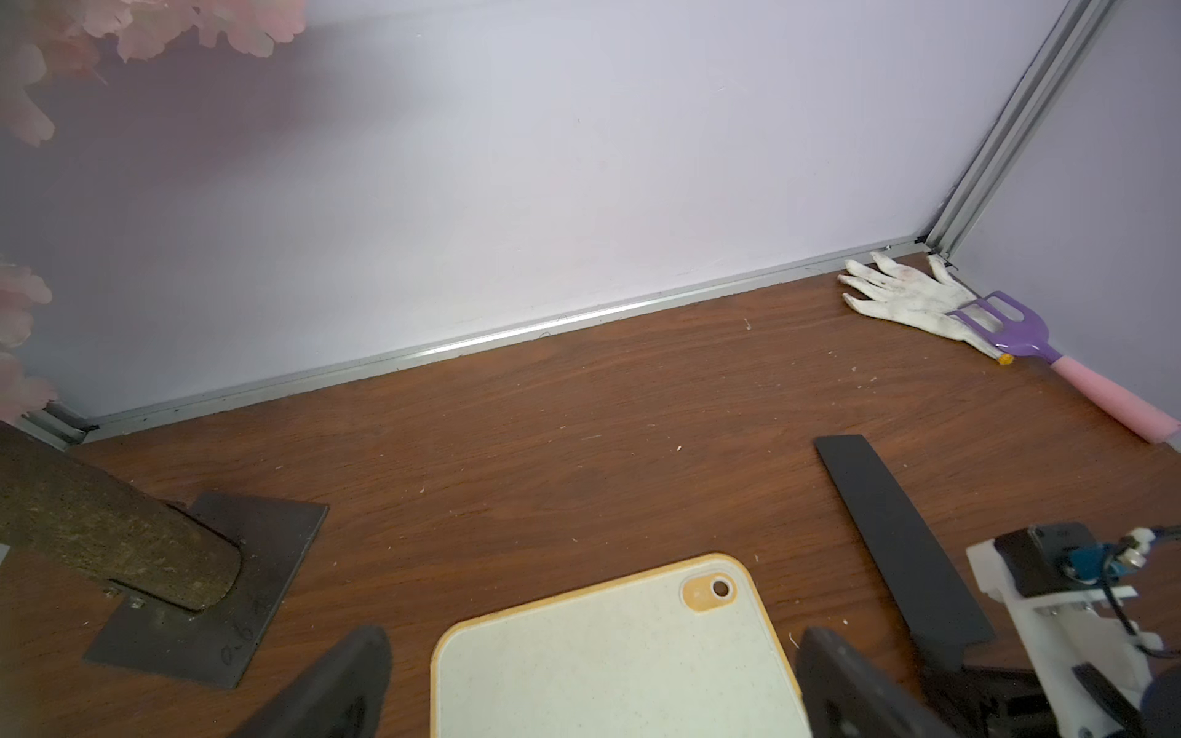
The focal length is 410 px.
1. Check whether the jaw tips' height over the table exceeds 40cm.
nope
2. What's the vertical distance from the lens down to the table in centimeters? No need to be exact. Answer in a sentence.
It's 36cm up.
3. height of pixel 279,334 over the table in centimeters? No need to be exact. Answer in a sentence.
It's 7cm up.
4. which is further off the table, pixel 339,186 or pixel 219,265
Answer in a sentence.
It's pixel 339,186.
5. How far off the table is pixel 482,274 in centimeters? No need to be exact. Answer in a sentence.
Its height is 8cm.
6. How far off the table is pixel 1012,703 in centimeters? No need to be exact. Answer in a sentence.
It's 7cm up.
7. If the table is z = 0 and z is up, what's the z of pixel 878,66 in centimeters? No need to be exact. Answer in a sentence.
It's 21cm up.
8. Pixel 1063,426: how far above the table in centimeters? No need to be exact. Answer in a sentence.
Its height is 0cm.
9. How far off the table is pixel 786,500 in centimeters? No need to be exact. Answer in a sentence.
It's 0cm up.
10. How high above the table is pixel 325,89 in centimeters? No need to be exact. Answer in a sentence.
It's 26cm up.
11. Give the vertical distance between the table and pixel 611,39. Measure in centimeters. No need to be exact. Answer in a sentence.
Its height is 26cm.
